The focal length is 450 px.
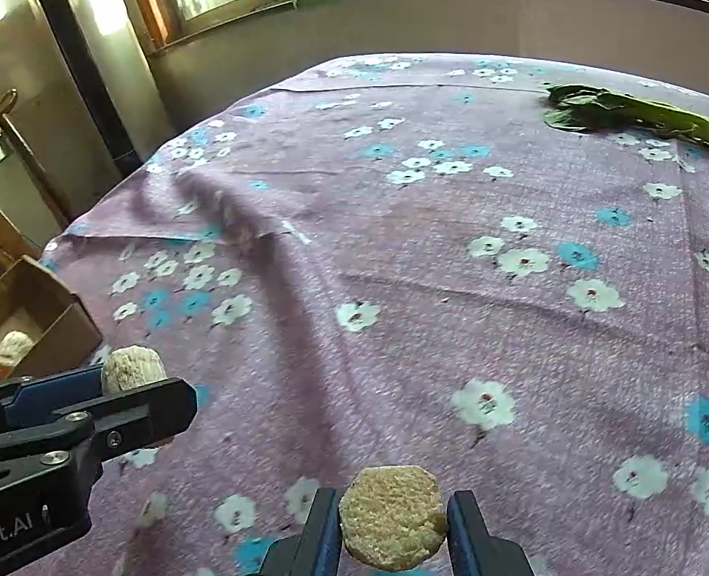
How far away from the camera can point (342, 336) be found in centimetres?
20.7

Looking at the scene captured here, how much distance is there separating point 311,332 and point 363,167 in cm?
18.5

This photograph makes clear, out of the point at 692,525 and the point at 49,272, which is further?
the point at 49,272

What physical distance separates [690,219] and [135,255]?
41.4cm

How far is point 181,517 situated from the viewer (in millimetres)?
160

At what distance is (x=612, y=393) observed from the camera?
155mm

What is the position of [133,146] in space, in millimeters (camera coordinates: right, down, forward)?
(-952, -660, 1730)

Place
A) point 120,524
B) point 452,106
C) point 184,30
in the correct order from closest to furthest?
point 120,524
point 452,106
point 184,30

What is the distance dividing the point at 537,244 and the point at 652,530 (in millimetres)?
159

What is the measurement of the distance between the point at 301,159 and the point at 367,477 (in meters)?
0.336

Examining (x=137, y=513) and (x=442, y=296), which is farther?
(x=442, y=296)

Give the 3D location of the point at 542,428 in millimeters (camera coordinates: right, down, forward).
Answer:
(71, 51, 153)

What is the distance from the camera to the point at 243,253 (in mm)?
295

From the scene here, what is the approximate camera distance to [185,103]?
1893 mm

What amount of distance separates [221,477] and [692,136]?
437 millimetres

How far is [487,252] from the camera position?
0.236m

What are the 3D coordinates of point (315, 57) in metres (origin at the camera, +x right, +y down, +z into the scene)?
(-0.148, -0.821, 1.429)

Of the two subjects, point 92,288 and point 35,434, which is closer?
point 35,434

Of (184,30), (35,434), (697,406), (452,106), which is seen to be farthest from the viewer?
(184,30)

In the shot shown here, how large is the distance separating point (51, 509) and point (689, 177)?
0.390m

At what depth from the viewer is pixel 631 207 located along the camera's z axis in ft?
0.805

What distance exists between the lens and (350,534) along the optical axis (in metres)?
0.100

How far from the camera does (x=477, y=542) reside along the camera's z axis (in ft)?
0.265
